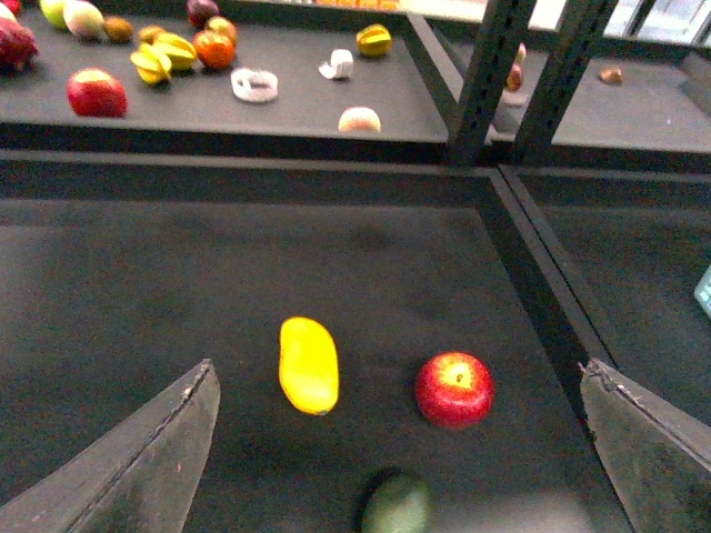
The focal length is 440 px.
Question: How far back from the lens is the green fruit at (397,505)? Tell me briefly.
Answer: 0.379 m from the camera.

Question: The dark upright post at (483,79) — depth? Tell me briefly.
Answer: Depth: 0.636 m.

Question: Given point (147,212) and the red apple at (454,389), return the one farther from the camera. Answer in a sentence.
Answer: Point (147,212) is the farther one.

